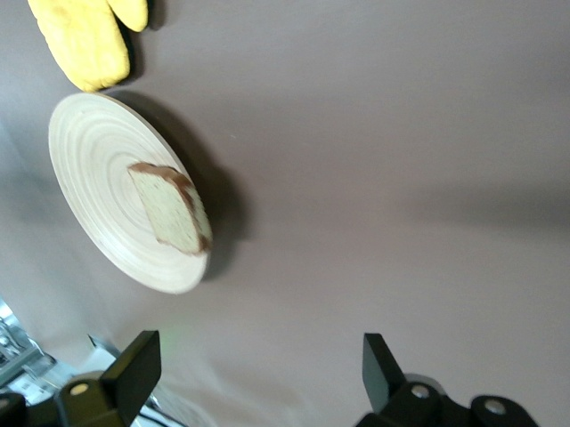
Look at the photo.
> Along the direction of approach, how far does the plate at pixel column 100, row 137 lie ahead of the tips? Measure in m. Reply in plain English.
To be level with the plate at pixel column 100, row 137, the gripper must still advance 0.315 m.
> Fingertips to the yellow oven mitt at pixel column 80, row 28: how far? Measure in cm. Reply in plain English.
The yellow oven mitt at pixel column 80, row 28 sits 38.0 cm from the gripper's fingertips.
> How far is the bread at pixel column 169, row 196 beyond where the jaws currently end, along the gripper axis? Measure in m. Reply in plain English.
The gripper's remaining advance to be level with the bread at pixel column 169, row 196 is 0.228 m.
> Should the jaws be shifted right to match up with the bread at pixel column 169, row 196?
Nope
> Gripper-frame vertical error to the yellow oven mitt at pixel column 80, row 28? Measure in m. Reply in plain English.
For the arm to point straight at the yellow oven mitt at pixel column 80, row 28, its up/down shift in the gripper's own frame is 0.231 m up.
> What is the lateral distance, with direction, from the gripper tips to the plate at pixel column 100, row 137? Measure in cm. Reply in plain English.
The left-right offset of the plate at pixel column 100, row 137 with respect to the end effector is 23.8 cm to the left.
